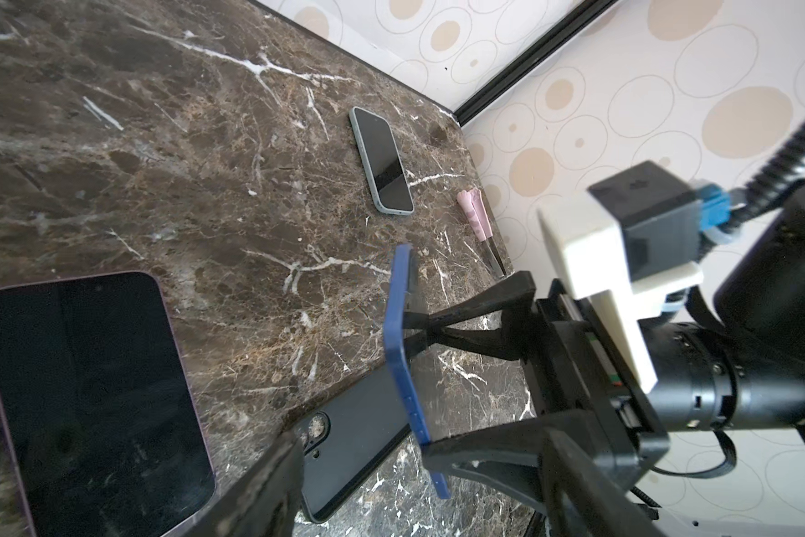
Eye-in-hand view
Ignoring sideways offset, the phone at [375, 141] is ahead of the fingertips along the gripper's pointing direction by forty-one centimetres.
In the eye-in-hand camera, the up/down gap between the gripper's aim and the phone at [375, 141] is five centimetres up.
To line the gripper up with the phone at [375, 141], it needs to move six centimetres left.
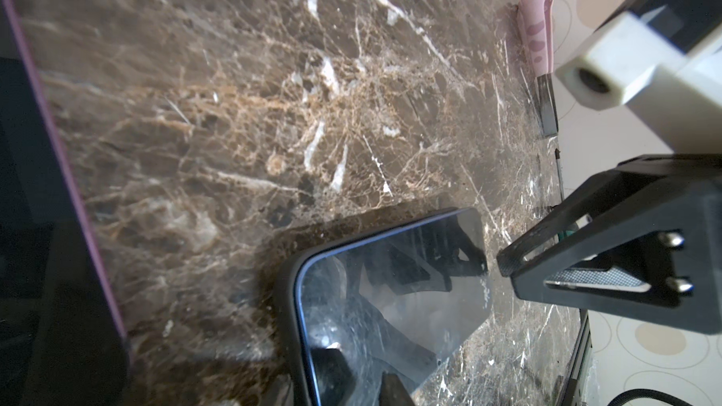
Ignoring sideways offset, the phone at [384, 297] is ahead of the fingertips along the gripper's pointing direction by three centimetres.
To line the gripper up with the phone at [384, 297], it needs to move two centimetres right.
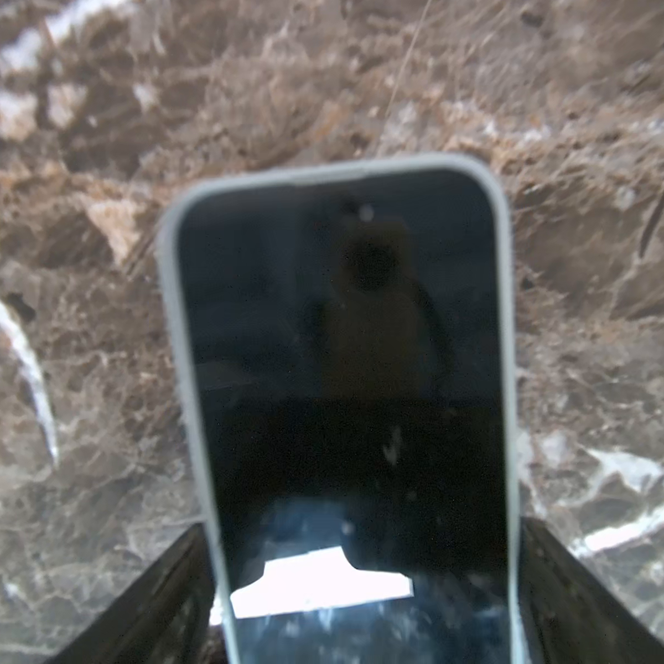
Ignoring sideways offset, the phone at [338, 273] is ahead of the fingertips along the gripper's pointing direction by two centimetres.
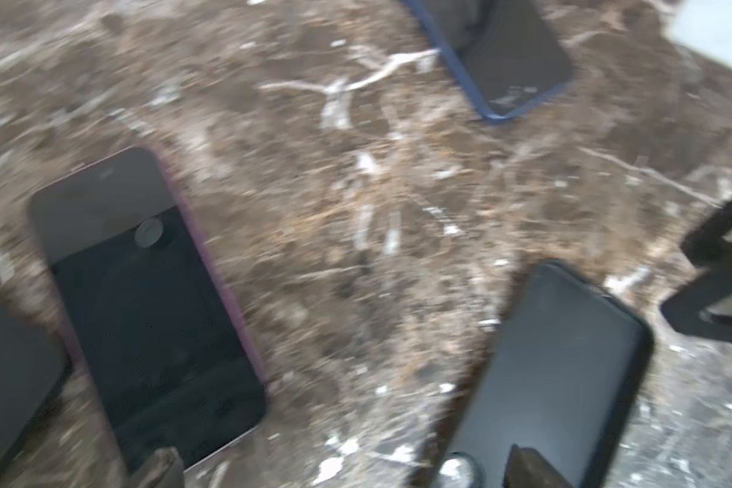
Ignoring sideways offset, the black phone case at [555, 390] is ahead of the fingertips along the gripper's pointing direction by nine centimetres.
